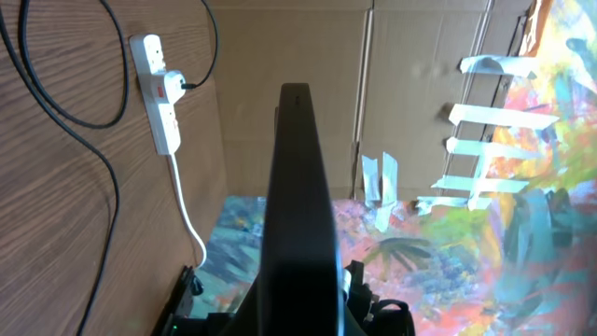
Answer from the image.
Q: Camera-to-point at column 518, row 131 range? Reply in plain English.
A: Seen from the camera, the point at column 518, row 131 lies at a depth of 95.2 centimeters.
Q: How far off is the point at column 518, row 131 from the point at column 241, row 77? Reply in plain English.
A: The distance from the point at column 241, row 77 to the point at column 518, row 131 is 88.2 centimeters.
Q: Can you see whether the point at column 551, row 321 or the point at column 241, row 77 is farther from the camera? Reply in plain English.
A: Of the point at column 551, row 321 and the point at column 241, row 77, the more remote from the camera is the point at column 551, row 321.
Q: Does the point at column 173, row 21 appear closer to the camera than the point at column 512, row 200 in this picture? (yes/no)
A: yes
